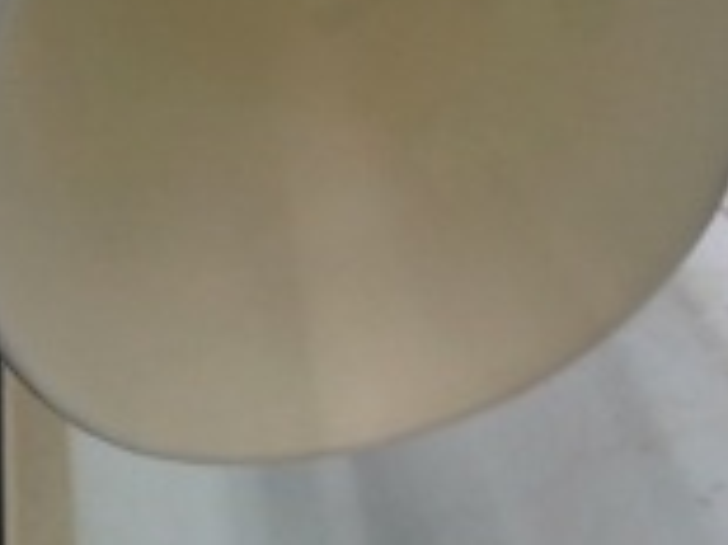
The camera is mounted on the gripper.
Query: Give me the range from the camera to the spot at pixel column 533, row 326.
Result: about 4.2 inches
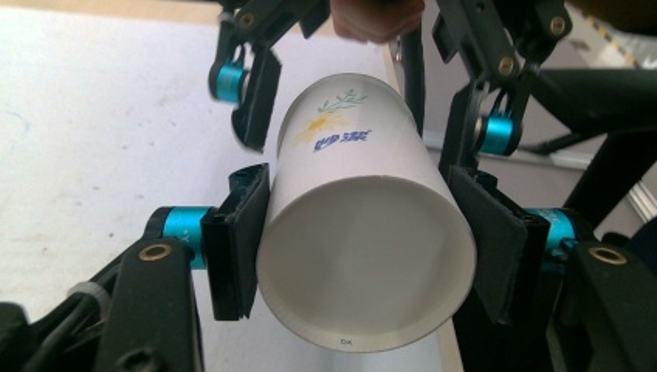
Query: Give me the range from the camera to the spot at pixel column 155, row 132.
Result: about 10.8 inches
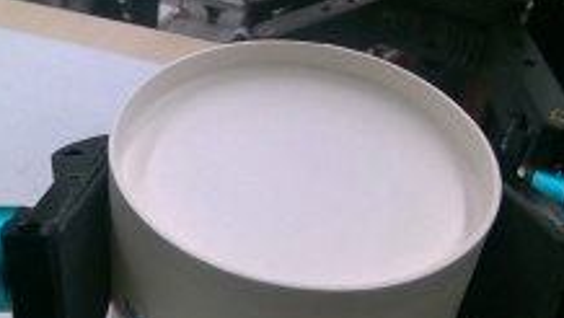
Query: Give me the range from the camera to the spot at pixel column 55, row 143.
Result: about 13.8 inches
